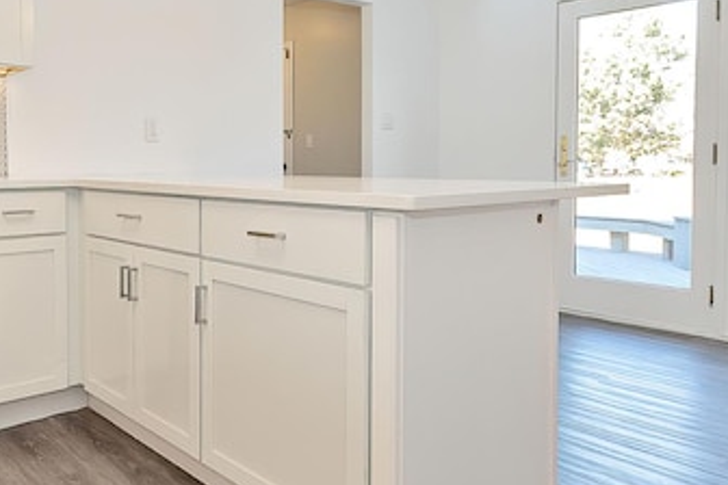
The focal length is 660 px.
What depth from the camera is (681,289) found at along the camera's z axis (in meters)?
4.44

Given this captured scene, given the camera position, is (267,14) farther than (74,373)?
Yes

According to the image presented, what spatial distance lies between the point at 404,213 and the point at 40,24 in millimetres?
2245

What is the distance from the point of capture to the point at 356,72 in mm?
5624

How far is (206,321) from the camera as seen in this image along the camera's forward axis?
1.95 metres

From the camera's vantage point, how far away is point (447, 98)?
5.33m

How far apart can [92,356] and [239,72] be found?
6.31 ft

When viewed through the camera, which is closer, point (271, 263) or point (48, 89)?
point (271, 263)

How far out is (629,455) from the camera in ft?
8.38

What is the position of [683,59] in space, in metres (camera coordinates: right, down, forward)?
(1.85, -1.11, 4.30)

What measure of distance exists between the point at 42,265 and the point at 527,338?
1.75m

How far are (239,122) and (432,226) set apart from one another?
251 cm

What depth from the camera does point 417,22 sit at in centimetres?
507

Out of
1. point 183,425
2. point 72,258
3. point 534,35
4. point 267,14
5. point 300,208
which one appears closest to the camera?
point 300,208

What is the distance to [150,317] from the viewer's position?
7.15 feet

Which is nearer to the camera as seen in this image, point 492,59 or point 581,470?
point 581,470

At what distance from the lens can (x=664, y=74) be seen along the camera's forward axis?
438 centimetres

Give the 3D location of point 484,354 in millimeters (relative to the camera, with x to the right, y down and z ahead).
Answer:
(269, 259, 1704)

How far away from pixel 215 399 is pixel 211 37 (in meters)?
2.32

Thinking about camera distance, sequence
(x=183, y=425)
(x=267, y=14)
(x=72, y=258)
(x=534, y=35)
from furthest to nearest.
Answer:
(x=534, y=35), (x=267, y=14), (x=72, y=258), (x=183, y=425)

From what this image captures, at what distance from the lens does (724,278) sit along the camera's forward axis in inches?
168

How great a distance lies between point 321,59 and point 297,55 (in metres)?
0.33

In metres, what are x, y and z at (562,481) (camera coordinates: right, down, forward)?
(0.59, 0.74, 2.34)
